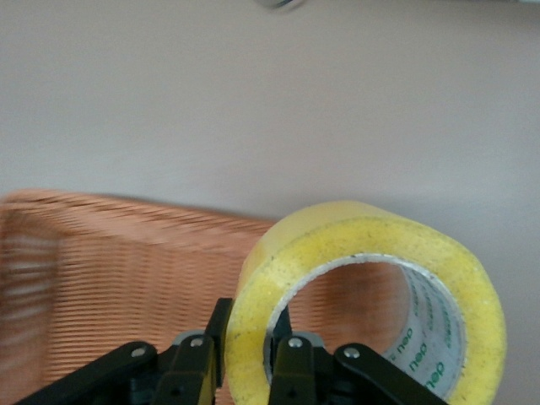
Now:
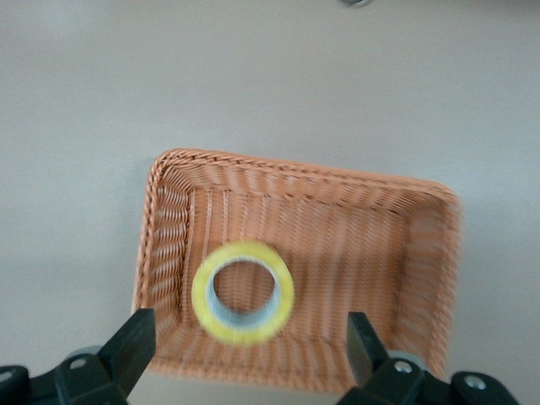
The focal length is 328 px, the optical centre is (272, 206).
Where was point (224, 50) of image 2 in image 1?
[120, 54]
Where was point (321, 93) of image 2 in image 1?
[241, 111]
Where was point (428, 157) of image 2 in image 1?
[377, 195]
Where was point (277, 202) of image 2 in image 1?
[181, 250]
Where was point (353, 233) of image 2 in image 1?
hidden
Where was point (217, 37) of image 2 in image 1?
[110, 38]
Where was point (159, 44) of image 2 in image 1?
[34, 44]
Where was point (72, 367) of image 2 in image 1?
on the gripper
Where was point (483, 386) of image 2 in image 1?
on the gripper
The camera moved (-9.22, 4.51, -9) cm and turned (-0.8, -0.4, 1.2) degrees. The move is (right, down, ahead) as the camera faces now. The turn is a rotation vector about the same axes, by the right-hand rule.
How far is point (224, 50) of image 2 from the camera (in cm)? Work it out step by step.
Same point in image 1: (120, 54)
Lens distortion: small
With the camera's turn undone = (120, 54) rotated by (0.8, 0.4, -1.2) degrees = (119, 52)
Parallax in x = 119 − 224 = -105 px
Pixels from centre = 119 − 272 = -153 px
Depth = (focal length × move right − pixels from centre × move ahead) / parallax = (328 × (-9.22) − (-153) × (-9)) / (-105) = (-3024.16 − 1377) / (-105) = -4401.16 / (-105) = 41.9 cm
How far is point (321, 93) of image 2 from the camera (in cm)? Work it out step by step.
Same point in image 1: (241, 111)
Lens distortion: small
With the camera's turn undone = (241, 111) rotated by (0.8, 0.4, -1.2) degrees = (241, 107)
Parallax in x = 241 − 321 = -80 px
Pixels from centre = 241 − 272 = -31 px
Depth = (focal length × move right − pixels from centre × move ahead) / parallax = (328 × (-9.22) − (-31) × (-9)) / (-80) = (-3024.16 − 279) / (-80) = -3303.16 / (-80) = 41.3 cm
